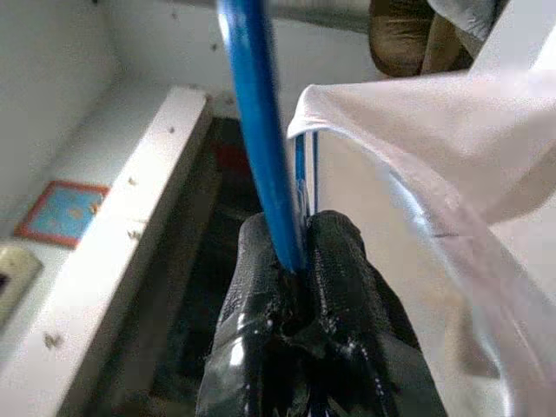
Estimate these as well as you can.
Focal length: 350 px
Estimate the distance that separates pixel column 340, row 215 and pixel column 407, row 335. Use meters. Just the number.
0.032
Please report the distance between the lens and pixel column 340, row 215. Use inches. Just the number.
3.3
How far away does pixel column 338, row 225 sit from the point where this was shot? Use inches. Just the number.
3.0
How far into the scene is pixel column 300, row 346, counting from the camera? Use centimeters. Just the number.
6.0
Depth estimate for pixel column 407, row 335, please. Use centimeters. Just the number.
6.1
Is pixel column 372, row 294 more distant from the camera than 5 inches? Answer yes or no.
no
